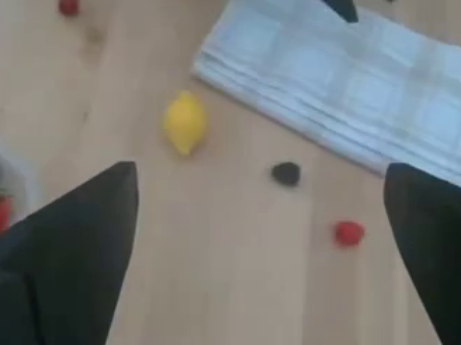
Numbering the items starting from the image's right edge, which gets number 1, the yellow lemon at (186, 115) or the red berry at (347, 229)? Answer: the red berry
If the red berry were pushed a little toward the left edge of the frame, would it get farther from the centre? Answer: no
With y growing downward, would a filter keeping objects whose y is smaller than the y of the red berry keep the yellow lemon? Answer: yes
